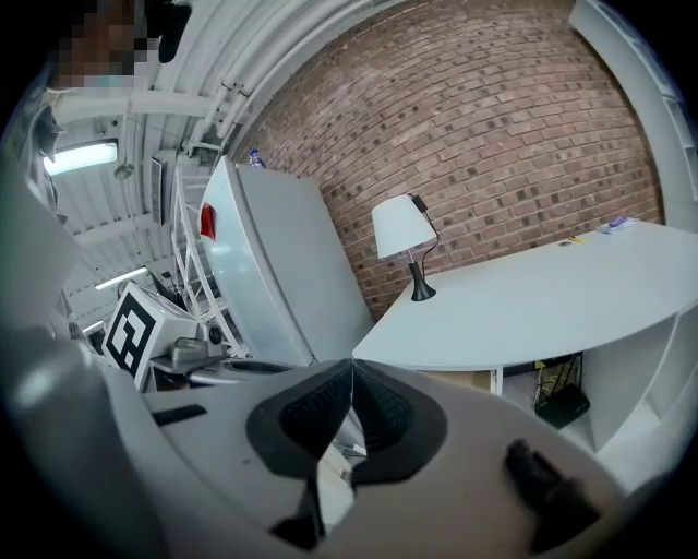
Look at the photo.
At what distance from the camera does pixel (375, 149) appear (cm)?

Approximately 75.1 centimeters.

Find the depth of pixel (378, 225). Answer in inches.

21.0 inches or so.

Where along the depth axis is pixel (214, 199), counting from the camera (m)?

I'd say 0.517 meters.

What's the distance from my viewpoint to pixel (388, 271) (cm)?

That's 94.0 centimeters.

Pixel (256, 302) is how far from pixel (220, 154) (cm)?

My estimate is 182.7 centimeters.

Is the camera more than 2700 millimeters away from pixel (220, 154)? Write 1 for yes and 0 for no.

0

